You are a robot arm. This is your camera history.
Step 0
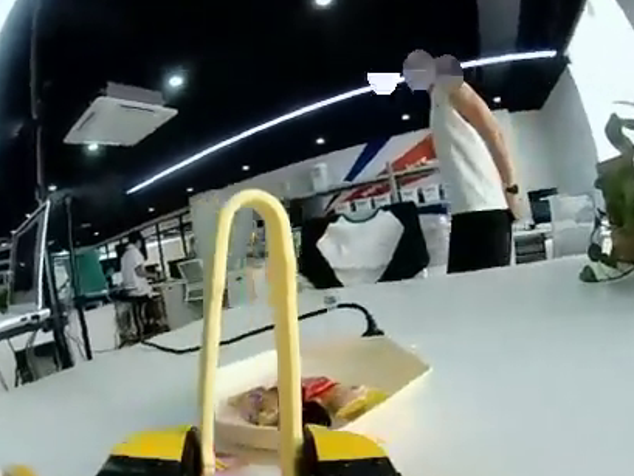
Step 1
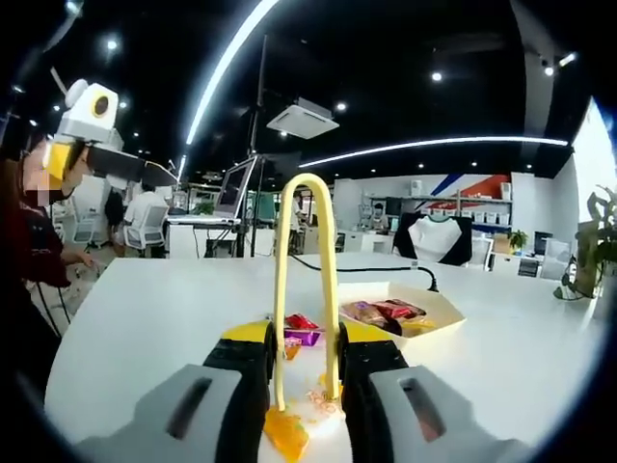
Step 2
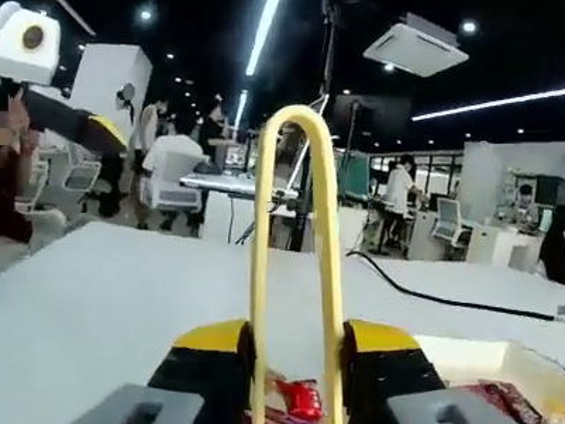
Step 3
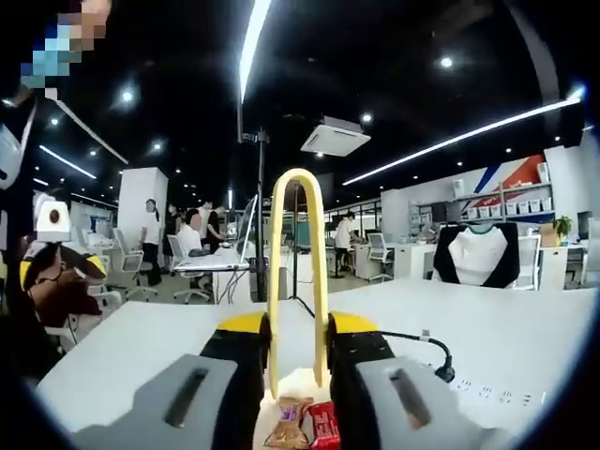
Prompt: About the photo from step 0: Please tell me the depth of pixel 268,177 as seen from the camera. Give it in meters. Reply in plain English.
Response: From the lens, pixel 268,177 is about 5.7 m away.

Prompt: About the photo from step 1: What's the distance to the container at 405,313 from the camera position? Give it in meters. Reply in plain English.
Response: In camera coordinates, the container at 405,313 has a depth of 0.2 m.

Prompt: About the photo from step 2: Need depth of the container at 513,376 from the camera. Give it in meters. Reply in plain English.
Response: The distance from the camera to the container at 513,376 is 0.2 m.

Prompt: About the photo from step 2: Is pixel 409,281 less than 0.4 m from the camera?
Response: No

